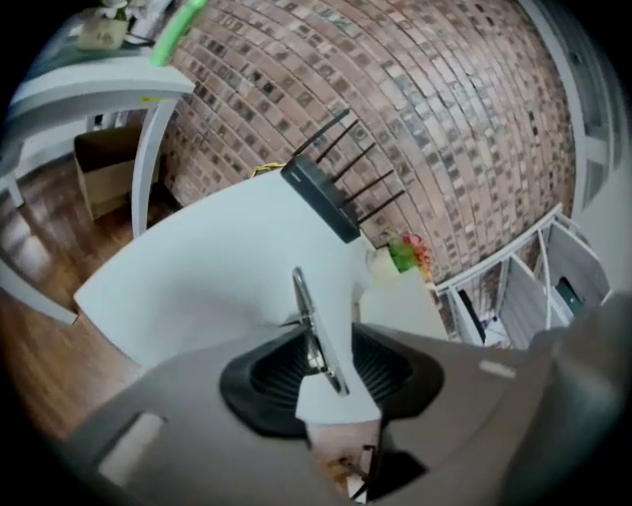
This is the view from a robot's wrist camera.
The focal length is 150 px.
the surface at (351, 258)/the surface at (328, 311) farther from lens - The surface at (351, 258)
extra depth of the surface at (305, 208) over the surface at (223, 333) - 21.0 centimeters
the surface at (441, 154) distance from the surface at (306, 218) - 55.0 centimeters
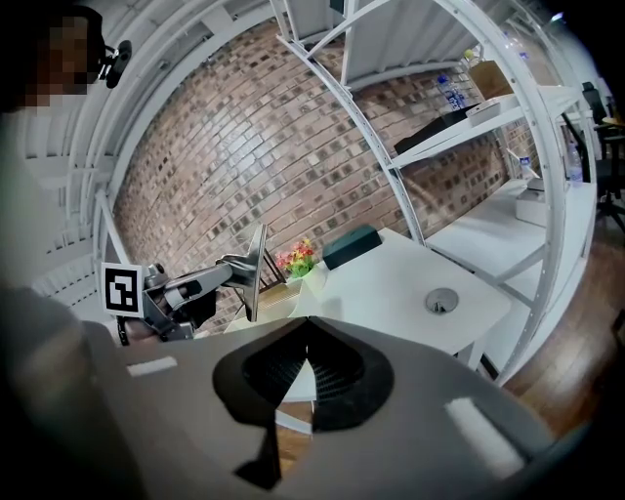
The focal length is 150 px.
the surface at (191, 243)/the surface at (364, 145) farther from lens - The surface at (191, 243)
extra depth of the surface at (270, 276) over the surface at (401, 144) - 37.9 centimeters
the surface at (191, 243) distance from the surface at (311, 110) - 102.3 centimeters
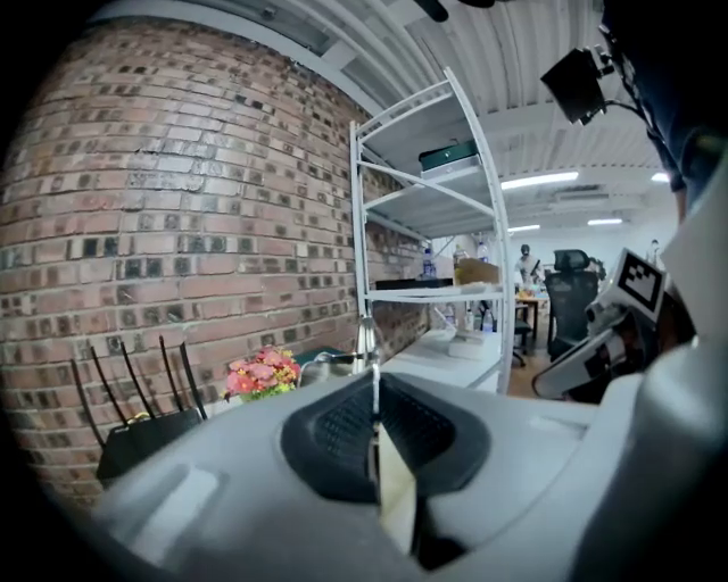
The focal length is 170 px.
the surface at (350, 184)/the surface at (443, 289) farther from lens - The surface at (350, 184)
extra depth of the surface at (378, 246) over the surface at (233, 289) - 52.4 centimeters
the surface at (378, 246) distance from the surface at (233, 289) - 72.3 centimeters
